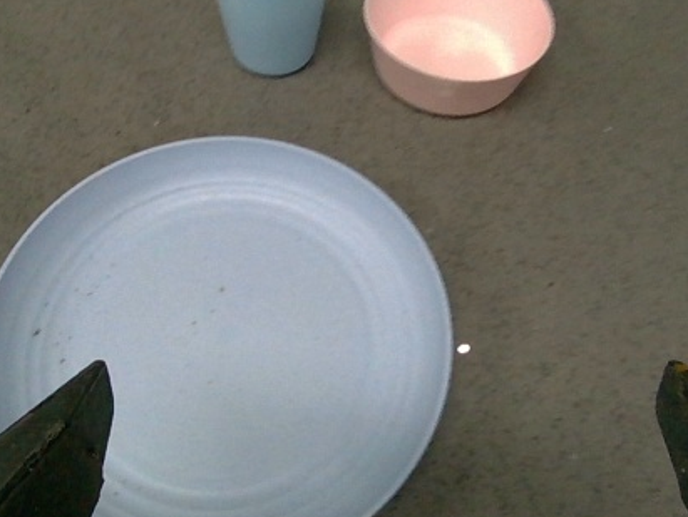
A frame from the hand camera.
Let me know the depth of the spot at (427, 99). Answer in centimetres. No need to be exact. 41 centimetres
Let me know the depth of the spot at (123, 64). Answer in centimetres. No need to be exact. 44 centimetres
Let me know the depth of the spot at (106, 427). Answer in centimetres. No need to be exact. 10 centimetres
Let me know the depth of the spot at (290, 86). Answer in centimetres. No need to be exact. 44 centimetres
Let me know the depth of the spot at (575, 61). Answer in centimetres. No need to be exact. 47 centimetres
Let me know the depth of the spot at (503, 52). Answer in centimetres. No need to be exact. 45 centimetres
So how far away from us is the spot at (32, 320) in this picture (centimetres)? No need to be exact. 32 centimetres
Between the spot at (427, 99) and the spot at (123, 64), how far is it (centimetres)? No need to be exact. 21 centimetres
